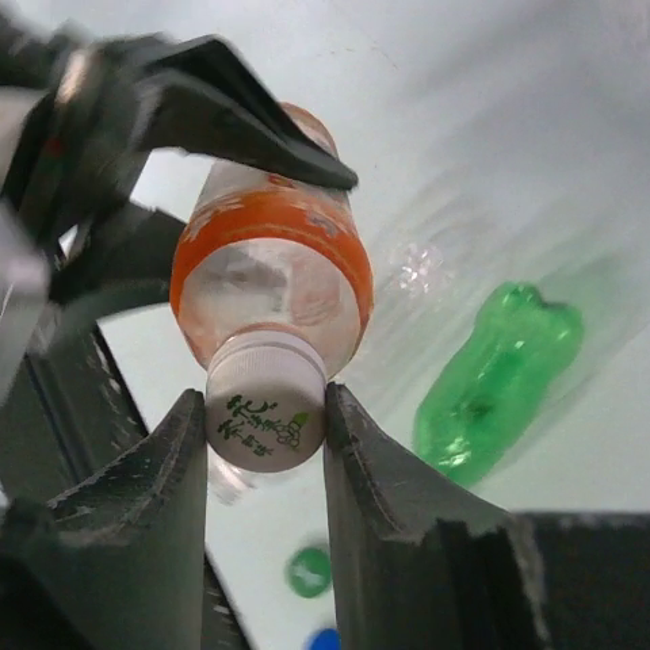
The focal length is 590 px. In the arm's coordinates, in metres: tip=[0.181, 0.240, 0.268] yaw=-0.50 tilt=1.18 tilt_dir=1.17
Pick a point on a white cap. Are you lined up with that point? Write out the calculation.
White cap: at (267, 382)
Spot straight below the gripper: (362, 458)
Error right in the picture ≈ 0.005 m (measured in the arm's xy plane; from this camera angle, the point appears left of the landing spot)
Error up in the picture ≈ -0.001 m
Picture right, in the arm's axes = (cos(yaw), sin(yaw)) = (cos(-0.50), sin(-0.50)) = (0.878, -0.479)
Picture up, in the arm's axes = (-sin(yaw), cos(yaw)) = (0.479, 0.878)
Move = error right × picture right + error up × picture up = 0.005 × (0.878, -0.479) + (-0.001) × (0.479, 0.878) = (0.004, -0.003) m
Target = tip + move = (0.181, 0.240) + (0.004, -0.003) = (0.185, 0.237) m
Length of the move = √(0.004² + (-0.003)²) = 0.005 m
Lined up (within 0.02 m)? 0.005 < 0.02, so yes
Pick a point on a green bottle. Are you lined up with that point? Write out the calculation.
Green bottle: at (478, 406)
Spot straight below the gripper: (362, 458)
Error right in the picture ≈ 0.073 m
Error up in the picture ≈ 0.026 m
Picture right, in the arm's axes = (cos(yaw), sin(yaw)) = (cos(-0.50), sin(-0.50)) = (0.878, -0.479)
Picture up, in the arm's axes = (-sin(yaw), cos(yaw)) = (0.479, 0.878)
Move = error right × picture right + error up × picture up = 0.073 × (0.878, -0.479) + 0.026 × (0.479, 0.878) = (0.077, -0.012) m
Target = tip + move = (0.181, 0.240) + (0.077, -0.012) = (0.258, 0.228) m
Length of the move = √(0.077² + (-0.012)²) = 0.078 m
Lined up (within 0.02 m)? 0.078 ≥ 0.02, so no
